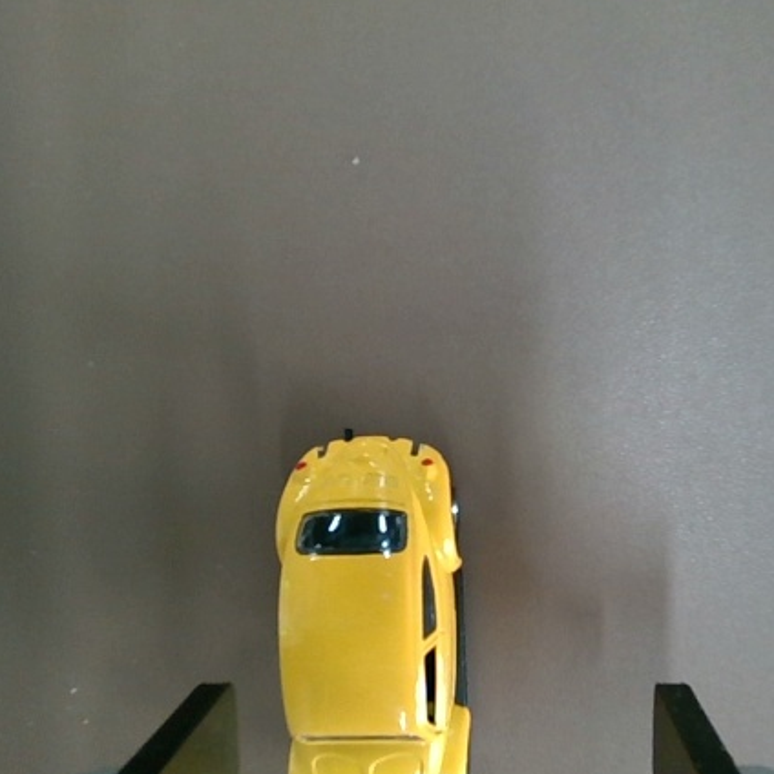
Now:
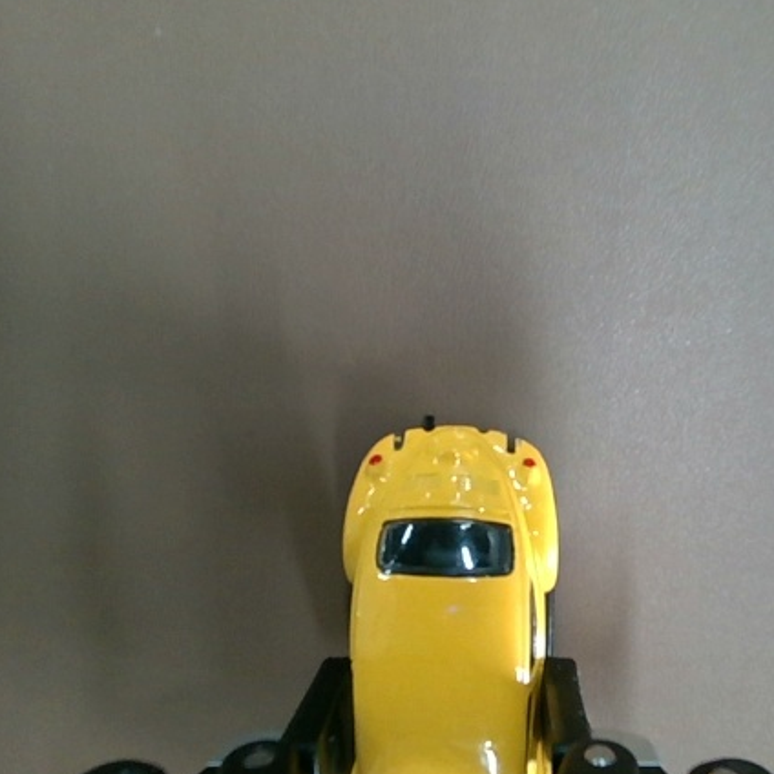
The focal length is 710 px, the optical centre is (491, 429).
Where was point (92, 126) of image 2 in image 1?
[169, 636]
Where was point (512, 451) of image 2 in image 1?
moved
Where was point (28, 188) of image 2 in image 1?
[119, 677]
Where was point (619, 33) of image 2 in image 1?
[575, 585]
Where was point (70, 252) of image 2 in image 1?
[149, 725]
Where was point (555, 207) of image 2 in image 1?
[524, 710]
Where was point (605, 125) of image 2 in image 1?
[563, 651]
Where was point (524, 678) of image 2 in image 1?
moved
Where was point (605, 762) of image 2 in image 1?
on the gripper
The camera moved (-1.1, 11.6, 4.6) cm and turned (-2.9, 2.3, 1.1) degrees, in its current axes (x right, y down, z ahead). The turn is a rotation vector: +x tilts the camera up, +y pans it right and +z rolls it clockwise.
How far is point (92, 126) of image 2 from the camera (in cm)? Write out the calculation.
Same point in image 1: (169, 636)
Lens distortion: small
Without the rotation = (169, 636) rotated by (2.9, -2.3, -1.1) degrees = (142, 607)
Shift in y = 607 - 126 = 481 px
Pixels from centre = 607 - 429 = 178 px
Depth = (focal length * move down - pixels from centre * move ahead) / shift = (710 * 11.6 - 178 * 4.6) / 481 = (8236 - 818.8) / 481 = 7417.2 / 481 = 15.4 cm
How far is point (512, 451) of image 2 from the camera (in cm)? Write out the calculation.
Same point in image 1: it moved, so can't triangulate
Depth by eye ≈ 14.2 cm
